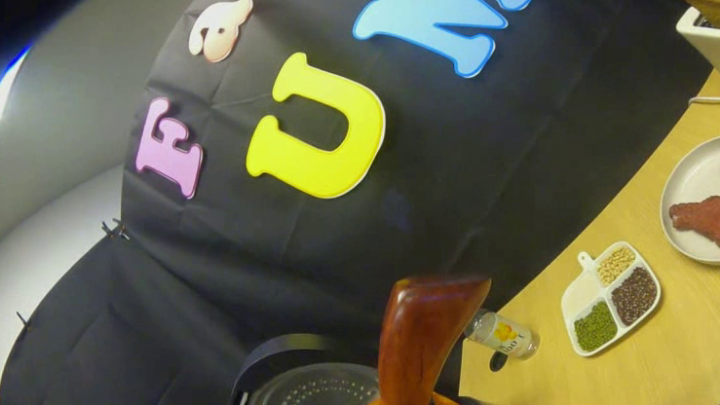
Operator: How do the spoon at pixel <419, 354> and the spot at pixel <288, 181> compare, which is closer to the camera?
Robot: The spoon at pixel <419, 354>
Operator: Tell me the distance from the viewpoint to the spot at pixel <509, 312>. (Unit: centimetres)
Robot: Around 59.5 centimetres
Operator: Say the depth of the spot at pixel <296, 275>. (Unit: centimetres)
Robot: Around 82.3 centimetres
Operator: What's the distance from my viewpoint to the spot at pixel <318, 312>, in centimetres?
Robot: Around 82.8 centimetres
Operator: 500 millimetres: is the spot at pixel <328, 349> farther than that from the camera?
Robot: Nope
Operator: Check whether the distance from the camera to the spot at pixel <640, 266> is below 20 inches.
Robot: Yep
